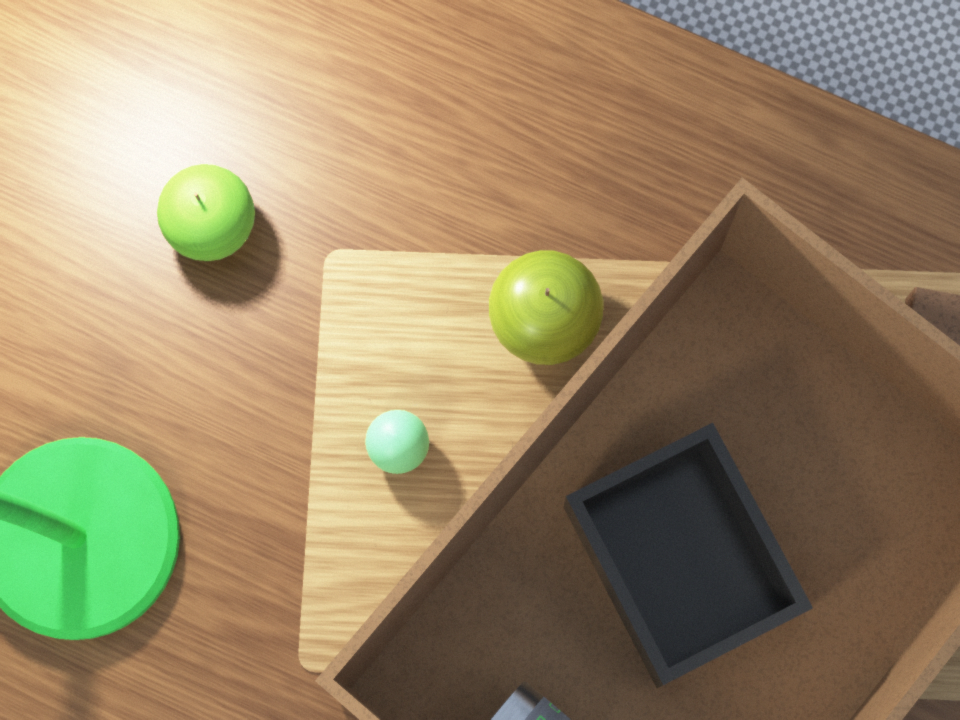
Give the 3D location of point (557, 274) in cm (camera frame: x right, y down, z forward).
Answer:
(4.7, -5.2, 109.4)

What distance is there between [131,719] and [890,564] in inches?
18.90

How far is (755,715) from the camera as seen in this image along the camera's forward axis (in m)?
1.094

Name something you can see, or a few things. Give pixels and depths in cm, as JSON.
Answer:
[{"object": "tray", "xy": [685, 555], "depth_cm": 111.3}]

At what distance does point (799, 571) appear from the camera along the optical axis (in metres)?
1.113

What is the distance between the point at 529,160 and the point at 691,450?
0.225 meters

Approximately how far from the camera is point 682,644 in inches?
43.36

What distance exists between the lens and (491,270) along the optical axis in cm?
116.2

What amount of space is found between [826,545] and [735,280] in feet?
0.588

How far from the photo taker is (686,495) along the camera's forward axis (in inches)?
44.16

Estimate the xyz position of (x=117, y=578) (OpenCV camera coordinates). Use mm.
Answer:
(-224, 135, 1105)

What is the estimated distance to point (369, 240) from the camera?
1169mm

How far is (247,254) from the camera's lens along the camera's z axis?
1.168m

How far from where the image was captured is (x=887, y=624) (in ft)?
3.625

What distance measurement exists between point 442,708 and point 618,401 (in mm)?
222

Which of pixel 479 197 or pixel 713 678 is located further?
pixel 479 197
